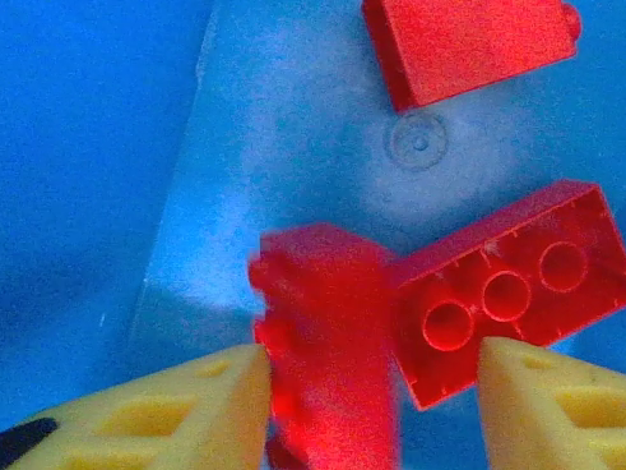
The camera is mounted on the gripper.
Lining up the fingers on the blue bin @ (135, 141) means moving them 5.2cm to the left and 3.2cm up.
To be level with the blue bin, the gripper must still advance 3.3cm.
